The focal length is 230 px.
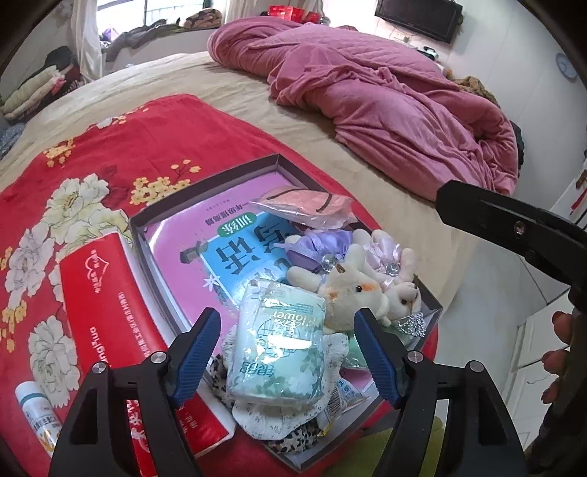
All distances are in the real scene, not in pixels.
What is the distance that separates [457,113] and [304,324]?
25.95 inches

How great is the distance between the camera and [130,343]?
10.6 centimetres

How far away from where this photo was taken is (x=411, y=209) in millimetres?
350

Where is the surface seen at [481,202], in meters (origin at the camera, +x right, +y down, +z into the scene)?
(0.071, -0.018, 0.060)

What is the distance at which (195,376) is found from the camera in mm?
79

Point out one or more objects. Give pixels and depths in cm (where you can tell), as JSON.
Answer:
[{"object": "shallow dark box", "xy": [205, 183], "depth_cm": 26.1}, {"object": "red tissue box", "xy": [110, 305], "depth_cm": 11.4}, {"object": "pale green tissue pack", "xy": [278, 345], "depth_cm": 11.6}, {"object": "black band", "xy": [328, 201]}, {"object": "white bottle", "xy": [36, 418]}, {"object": "crumpled pink quilt", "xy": [385, 105], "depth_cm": 32.7}]

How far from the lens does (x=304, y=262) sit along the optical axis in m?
0.178

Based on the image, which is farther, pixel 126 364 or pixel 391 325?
pixel 391 325

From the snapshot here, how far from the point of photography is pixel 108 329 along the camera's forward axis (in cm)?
10.4

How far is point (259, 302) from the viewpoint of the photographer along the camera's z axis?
133 mm

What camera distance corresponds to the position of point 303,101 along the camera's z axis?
1.495 feet

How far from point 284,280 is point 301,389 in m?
0.135

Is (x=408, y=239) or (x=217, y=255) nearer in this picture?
(x=217, y=255)

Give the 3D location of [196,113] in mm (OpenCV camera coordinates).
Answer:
(-208, -305, 405)

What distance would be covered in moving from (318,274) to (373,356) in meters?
0.094

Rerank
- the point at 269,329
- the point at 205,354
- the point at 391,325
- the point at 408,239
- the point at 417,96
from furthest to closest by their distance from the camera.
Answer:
the point at 417,96, the point at 408,239, the point at 391,325, the point at 269,329, the point at 205,354

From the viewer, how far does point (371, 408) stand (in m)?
0.152

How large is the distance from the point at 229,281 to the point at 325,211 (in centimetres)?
11.8
